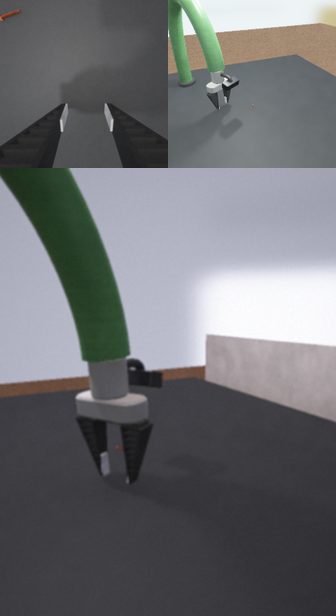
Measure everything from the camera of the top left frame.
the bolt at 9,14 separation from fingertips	13 centimeters
